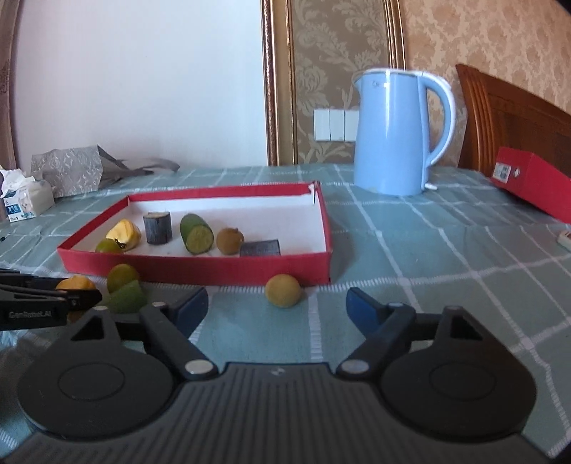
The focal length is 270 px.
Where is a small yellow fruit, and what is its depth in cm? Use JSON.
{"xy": [284, 292], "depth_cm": 20.5}
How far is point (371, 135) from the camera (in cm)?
45.4
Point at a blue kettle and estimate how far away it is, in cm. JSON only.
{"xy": [395, 157], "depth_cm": 43.7}
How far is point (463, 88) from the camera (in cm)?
64.0
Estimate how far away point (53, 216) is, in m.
0.440
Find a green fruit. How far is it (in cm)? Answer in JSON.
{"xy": [197, 234], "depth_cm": 28.2}
